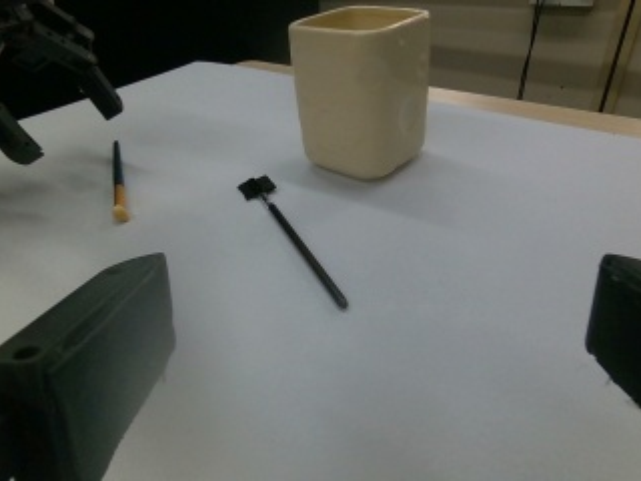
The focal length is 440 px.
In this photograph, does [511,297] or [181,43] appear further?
[181,43]

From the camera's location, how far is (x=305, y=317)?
0.230 metres

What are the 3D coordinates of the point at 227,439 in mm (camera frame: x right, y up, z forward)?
(-38, -82, 180)

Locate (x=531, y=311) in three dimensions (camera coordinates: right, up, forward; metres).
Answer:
(0.108, -0.036, 0.217)

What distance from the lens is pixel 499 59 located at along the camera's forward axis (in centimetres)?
139.2

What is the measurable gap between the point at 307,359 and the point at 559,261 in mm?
155

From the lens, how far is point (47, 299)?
26.4cm

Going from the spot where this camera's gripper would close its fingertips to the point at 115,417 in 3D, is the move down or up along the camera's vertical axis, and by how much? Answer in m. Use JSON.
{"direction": "down", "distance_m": 0.022}

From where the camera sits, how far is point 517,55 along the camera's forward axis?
4.444ft

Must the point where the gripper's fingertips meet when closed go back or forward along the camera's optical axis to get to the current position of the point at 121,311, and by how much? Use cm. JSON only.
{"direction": "back", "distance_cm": 4.0}

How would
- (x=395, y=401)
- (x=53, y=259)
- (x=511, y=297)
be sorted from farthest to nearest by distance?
1. (x=53, y=259)
2. (x=511, y=297)
3. (x=395, y=401)

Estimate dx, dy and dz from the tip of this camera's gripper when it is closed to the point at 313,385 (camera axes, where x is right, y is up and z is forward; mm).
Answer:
(-17, -59, 85)

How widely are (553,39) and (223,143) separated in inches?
50.39

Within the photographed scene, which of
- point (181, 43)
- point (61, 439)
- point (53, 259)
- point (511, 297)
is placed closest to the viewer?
point (61, 439)

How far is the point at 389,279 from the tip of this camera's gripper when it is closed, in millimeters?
138

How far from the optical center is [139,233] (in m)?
0.310

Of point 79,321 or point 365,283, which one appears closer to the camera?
point 79,321

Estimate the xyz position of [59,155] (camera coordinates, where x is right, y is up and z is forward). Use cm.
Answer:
(-25.7, 8.4, 43.8)

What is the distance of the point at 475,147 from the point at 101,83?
325 mm

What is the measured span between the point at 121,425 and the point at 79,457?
0.034 feet

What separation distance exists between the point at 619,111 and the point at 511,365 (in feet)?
4.762

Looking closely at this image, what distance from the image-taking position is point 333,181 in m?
0.344

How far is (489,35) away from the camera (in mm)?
1374

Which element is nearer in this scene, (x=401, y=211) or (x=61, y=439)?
(x=61, y=439)

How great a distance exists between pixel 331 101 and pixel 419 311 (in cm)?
16.5

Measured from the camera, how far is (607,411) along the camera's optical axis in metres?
0.170

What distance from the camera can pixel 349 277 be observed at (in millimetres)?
251
